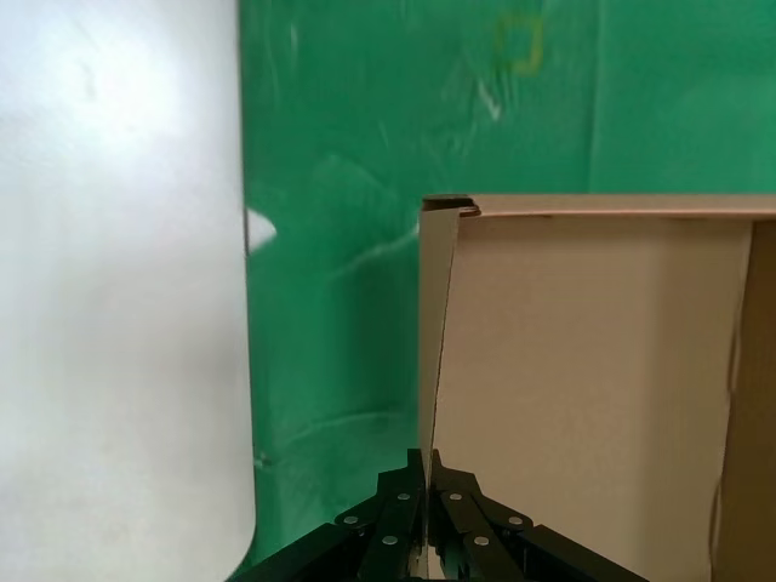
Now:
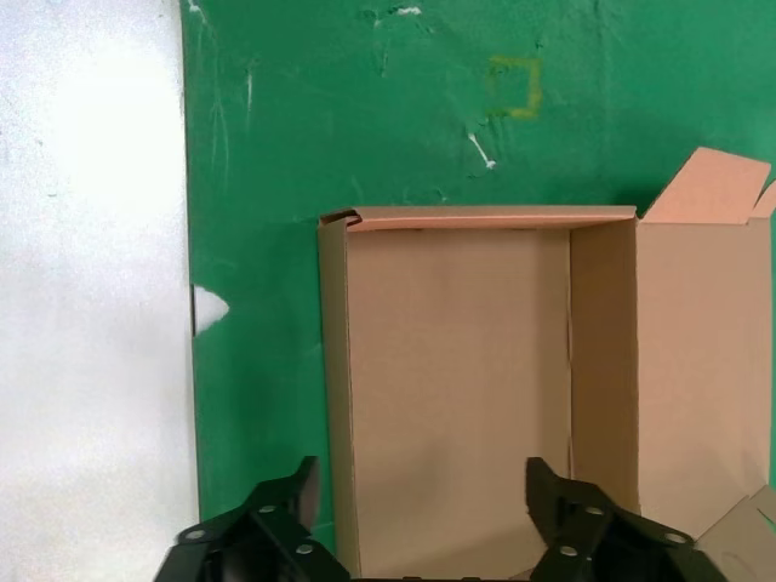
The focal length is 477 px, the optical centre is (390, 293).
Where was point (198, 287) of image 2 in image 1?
[251, 212]
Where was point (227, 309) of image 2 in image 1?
[276, 233]
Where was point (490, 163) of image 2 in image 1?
[496, 115]
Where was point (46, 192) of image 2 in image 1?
[125, 124]
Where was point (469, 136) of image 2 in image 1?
[479, 87]
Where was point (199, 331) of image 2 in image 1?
[252, 250]
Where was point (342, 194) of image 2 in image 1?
[372, 137]
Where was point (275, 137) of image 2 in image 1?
[316, 83]
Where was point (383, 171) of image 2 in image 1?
[406, 117]
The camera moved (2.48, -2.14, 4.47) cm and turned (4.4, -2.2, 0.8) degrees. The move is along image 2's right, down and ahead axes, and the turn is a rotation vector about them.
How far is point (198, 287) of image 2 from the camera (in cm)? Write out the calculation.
Match in image 1: (251, 212)
Lens distortion: small
Corrected for the turn = (251, 212) rotated by (-4.4, 2.2, -0.8) degrees = (271, 252)
Shift in x = 271 - 198 = 73 px
Pixels from centre = 271 - 390 = -119 px
Depth = (focal length × move right - pixels from centre × move ahead) / shift = (477 × 2.48 - (-119) × 4.47) / 73 = (1182.96 - (-531.93)) / 73 = 1714.89 / 73 = 23.5 cm
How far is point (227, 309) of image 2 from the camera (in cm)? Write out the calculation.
Match in image 1: (276, 233)
Lens distortion: small
Corrected for the turn = (276, 233) rotated by (-4.4, 2.2, -0.8) degrees = (295, 272)
Shift in x = 295 - 227 = 68 px
Pixels from centre = 295 - 390 = -95 px
Depth = (focal length × move right - pixels from centre × move ahead) / shift = (477 × 2.48 - (-95) × 4.47) / 68 = (1182.96 - (-424.65)) / 68 = 1607.61 / 68 = 23.6 cm
